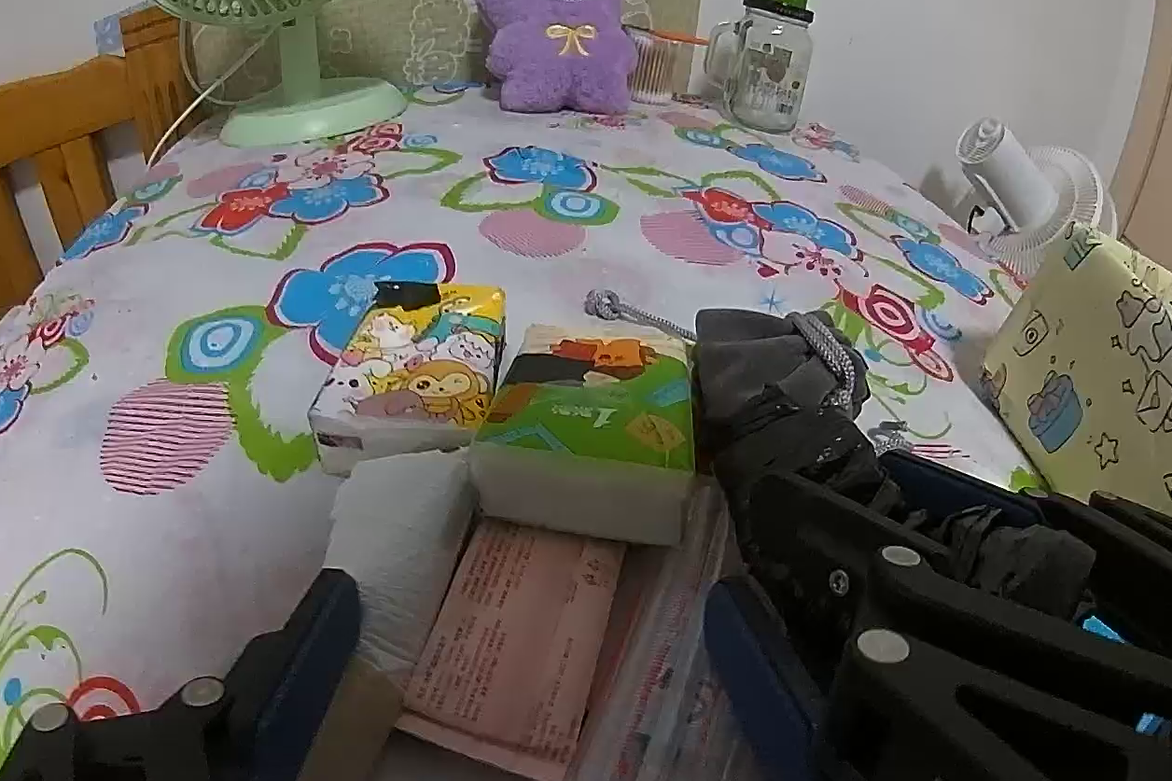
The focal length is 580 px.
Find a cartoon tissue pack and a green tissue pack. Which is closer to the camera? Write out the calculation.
Cartoon tissue pack: pixel (420, 364), depth: about 17.0 cm
Green tissue pack: pixel (588, 420), depth: about 14.2 cm
Depths: 14.2 < 17.0
Closer to the camera: green tissue pack
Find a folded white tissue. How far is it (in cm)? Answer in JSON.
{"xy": [401, 541], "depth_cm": 13.5}
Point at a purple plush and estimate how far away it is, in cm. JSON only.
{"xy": [560, 28], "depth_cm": 41.8}
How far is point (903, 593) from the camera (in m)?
0.07
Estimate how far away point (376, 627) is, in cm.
12.2
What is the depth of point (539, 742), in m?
0.11
